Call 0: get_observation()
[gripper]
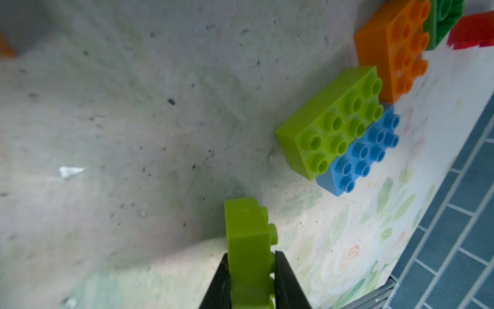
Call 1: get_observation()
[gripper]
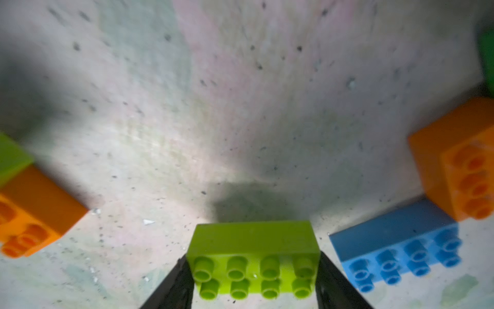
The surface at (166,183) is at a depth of 10.0 centimetres.
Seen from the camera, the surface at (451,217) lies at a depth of 9.5 centimetres.
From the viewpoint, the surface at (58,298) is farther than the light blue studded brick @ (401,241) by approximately 5.2 centimetres.
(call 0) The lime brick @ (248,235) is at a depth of 7.5 centimetres.
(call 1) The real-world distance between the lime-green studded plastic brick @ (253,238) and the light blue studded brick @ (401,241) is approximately 8.7 centimetres.
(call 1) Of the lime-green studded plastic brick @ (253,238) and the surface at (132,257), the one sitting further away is the surface at (132,257).
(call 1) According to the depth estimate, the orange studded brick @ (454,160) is 7.4 centimetres from the camera.
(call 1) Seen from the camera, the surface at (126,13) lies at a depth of 6.6 centimetres.
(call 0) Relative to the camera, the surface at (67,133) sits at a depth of 6.2 centimetres.
